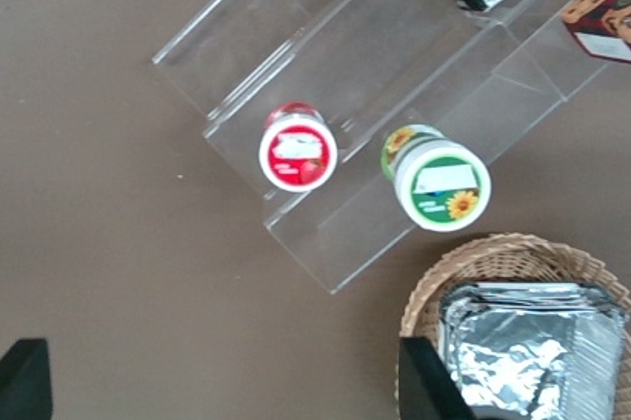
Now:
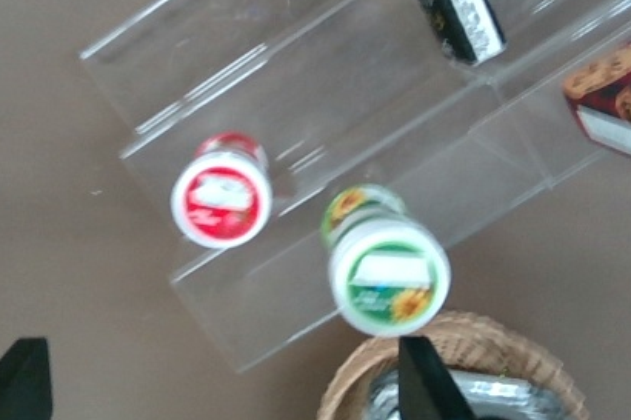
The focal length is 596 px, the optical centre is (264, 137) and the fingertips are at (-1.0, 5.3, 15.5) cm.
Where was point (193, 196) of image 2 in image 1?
[275, 152]
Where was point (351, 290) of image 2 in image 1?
[415, 197]
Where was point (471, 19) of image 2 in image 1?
out of view
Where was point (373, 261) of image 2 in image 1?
[428, 172]
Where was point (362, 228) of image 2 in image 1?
[415, 152]
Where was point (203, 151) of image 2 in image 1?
[273, 120]
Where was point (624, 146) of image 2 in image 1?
[616, 54]
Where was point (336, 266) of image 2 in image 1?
[399, 185]
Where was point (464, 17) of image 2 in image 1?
out of view
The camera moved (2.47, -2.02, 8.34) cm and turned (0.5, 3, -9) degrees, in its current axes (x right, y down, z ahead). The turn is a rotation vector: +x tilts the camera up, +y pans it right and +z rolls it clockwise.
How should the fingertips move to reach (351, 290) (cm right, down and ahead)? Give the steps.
Match in image 1: (415, 197)
Lens distortion: small
Without the rotation = (415, 197) rotated by (-0.5, -3, 9) degrees = (371, 222)
Parallax in y = 222 − 290 = -68 px
Pixels from centre = 222 − 137 = 85 px
Depth = (focal length × move down − pixels from centre × move ahead) / parallax = (596 × (-2.02) − 85 × 8.34) / (-68) = (-1203.92 − 708.9) / (-68) = -1912.82 / (-68) = 28.1 cm
Right of the camera = (x − centre x) × depth / focal length = (351 − 264) × 28.1 / 596 = 4.1 cm
Down from the camera = (y − centre y) × depth / focal length = (290 − 137) × 28.1 / 596 = 7.2 cm
From the fingertips = (right, down, depth) − fingertips = (4.1, 7.2, 28.1) − (-1.0, 5.3, 15.5) = (5.1, 1.9, 12.6) cm
Would the fingertips close on that exact spot? no
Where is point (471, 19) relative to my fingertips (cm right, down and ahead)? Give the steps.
Match in image 1: out of view, so can't triangulate
Estimated depth ≈ 35.3 cm
Right of the camera ≈ 12.4 cm
Down from the camera ≈ -7.1 cm
From the fingertips = (right, down, depth) − fingertips = (12.4, -7.1, 35.3) − (-1.0, 5.3, 15.5) = (13.4, -12.4, 19.8) cm
Would the fingertips close on that exact spot? no
